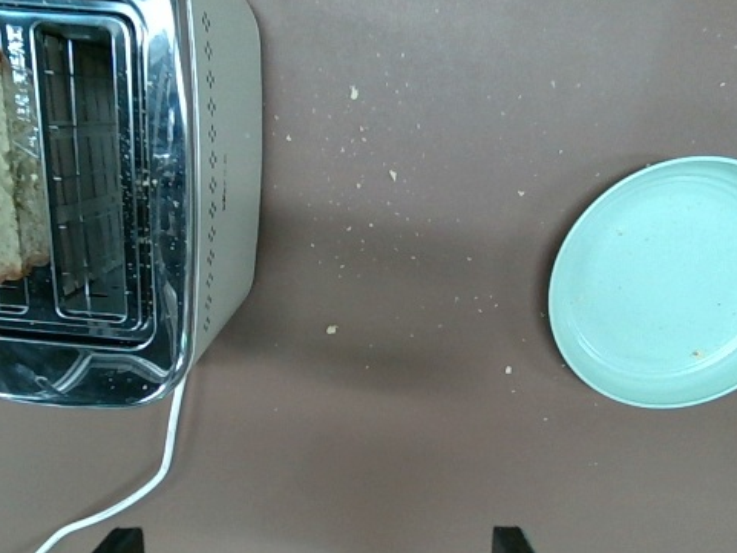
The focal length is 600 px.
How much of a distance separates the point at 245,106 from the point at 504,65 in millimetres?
187

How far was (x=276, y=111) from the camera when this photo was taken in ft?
1.458

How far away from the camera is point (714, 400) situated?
499 millimetres

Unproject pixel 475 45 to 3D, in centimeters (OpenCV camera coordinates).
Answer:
(7.6, -16.3, 43.1)

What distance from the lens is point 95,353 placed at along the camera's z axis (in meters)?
0.304

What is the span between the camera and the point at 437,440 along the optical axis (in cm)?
51.5

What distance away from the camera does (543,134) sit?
1.461ft

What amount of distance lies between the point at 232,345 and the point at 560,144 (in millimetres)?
303

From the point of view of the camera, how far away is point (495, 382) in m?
0.499

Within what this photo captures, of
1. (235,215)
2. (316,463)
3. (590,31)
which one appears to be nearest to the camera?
(235,215)

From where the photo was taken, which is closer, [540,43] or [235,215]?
[235,215]

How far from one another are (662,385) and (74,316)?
44.2 centimetres

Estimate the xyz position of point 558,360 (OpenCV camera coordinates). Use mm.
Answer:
(158, 70, 493)

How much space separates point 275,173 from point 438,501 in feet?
1.062

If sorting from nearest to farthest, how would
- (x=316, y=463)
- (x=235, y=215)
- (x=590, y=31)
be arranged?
1. (x=235, y=215)
2. (x=590, y=31)
3. (x=316, y=463)

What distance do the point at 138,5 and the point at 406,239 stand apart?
26.0cm

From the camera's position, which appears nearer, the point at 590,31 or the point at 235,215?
the point at 235,215

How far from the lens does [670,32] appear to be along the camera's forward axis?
0.426m

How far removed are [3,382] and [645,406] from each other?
463 mm

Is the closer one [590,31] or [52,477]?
[590,31]

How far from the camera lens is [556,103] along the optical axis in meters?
0.440

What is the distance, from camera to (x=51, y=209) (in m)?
0.290

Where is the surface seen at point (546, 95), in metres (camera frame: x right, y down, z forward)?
(0.128, -0.130, 0.438)
